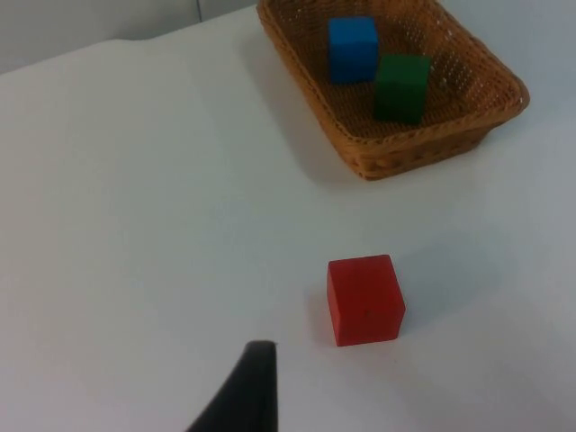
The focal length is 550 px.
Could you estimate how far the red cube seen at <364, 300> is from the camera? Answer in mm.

about 405 mm

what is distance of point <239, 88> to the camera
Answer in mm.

about 649 mm

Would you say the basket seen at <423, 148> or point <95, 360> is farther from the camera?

the basket seen at <423, 148>

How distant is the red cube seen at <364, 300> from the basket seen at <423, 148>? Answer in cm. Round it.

about 18 cm

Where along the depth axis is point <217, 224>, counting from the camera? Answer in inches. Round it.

about 20 in

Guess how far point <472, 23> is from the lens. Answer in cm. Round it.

about 72 cm

